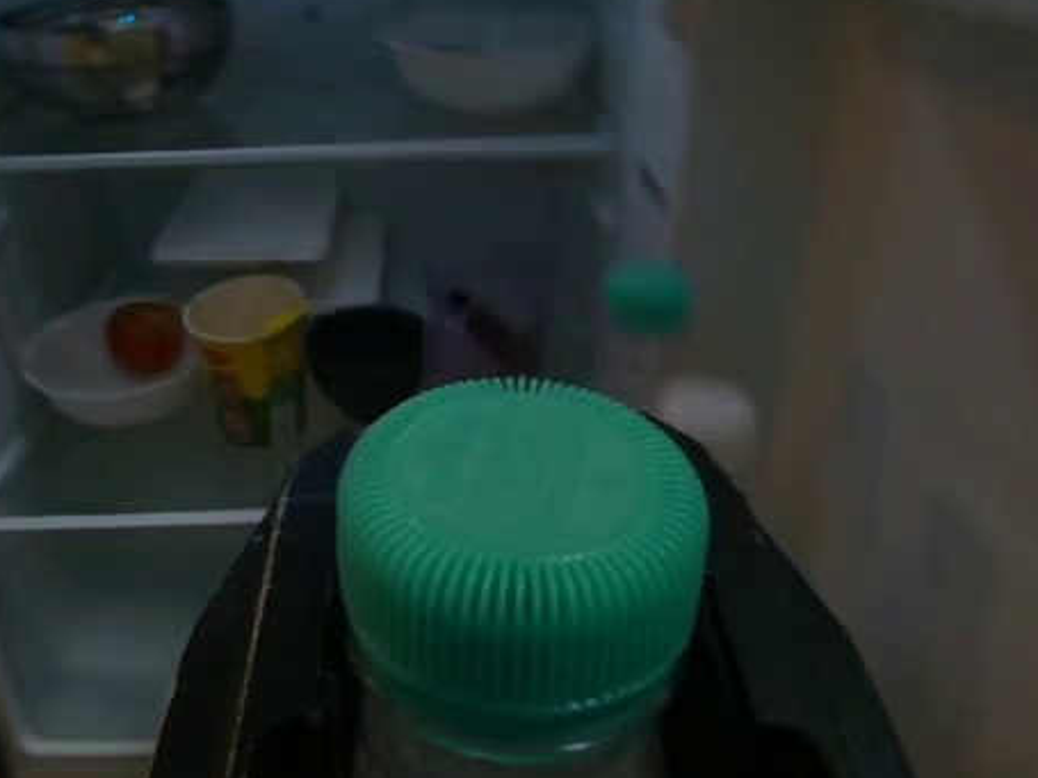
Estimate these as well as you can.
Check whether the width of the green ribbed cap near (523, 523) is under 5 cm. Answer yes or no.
yes
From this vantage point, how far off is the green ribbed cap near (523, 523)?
6.5 cm from the camera.
